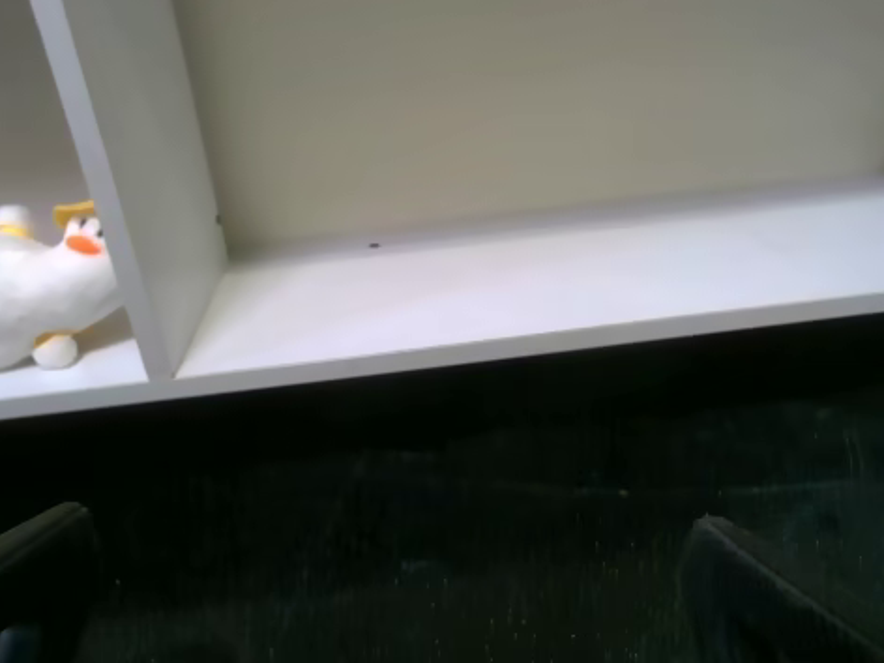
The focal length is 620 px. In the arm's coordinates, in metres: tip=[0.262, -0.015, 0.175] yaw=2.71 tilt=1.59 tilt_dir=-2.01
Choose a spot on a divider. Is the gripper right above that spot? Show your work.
Divider: at (133, 176)
Where the gripper would land: below the picture
Offset right in the picture ≈ -0.125 m
Offset up in the picture ≈ 0.219 m
Picture right, in the arm's axes = (cos(yaw), sin(yaw)) = (cos(2.71), sin(2.71)) = (-0.908, 0.418)
Picture up, in the arm's axes = (-sin(yaw), cos(yaw)) = (-0.418, -0.908)
Move = offset right * picture right + offset up * picture up = -0.125 * (-0.908, 0.418) + 0.219 * (-0.418, -0.908) = (0.022, -0.251) m
Goal = tip + move = (0.262, -0.015) + (0.022, -0.251) = (0.284, -0.266) m
Length of the move = sqrt(0.022^2 + (-0.251)^2) = 0.252 m
Lined up (within 0.02 m)? 0.252 >= 0.02, so no
